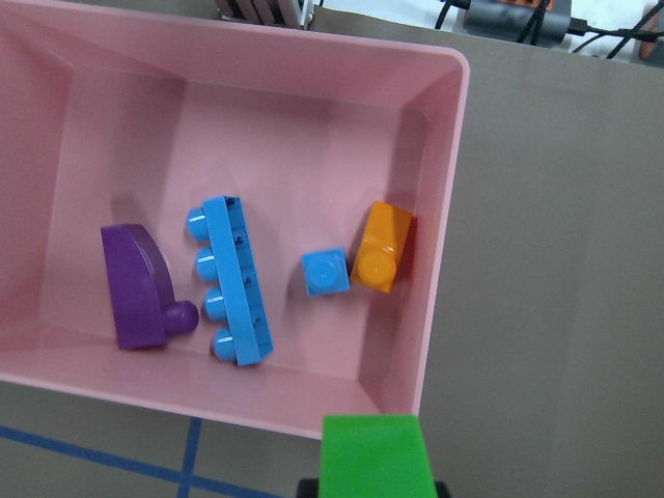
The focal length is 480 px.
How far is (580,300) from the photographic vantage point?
0.374 m

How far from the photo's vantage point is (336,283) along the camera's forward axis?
36.8 cm

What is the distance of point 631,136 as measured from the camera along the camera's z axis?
36.9 cm

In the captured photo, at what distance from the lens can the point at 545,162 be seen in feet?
1.227

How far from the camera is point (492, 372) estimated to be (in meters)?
0.380

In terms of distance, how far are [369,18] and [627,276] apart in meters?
0.286

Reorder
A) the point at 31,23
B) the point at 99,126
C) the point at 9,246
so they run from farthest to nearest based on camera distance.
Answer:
the point at 99,126 → the point at 9,246 → the point at 31,23

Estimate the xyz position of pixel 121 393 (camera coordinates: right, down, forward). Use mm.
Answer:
(-132, 92, 300)

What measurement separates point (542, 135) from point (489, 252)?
10.0 cm

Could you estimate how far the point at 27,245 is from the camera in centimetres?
38.3

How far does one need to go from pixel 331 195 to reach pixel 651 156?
0.249 m

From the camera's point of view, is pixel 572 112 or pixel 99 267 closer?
pixel 572 112

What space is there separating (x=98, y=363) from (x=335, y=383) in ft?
0.578

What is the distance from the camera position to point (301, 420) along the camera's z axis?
0.301 m

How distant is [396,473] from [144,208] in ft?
1.076

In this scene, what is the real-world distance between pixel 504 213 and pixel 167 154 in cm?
27.7

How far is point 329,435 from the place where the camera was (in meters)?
0.150

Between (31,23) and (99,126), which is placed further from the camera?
(99,126)

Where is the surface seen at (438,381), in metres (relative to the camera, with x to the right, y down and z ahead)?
(0.085, 0.107, 0.383)

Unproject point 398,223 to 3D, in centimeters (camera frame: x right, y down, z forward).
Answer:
(5.0, -1.8, 35.9)

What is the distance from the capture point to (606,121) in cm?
37.0

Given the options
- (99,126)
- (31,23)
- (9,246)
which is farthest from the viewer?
(99,126)

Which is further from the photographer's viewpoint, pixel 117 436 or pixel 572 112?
pixel 117 436
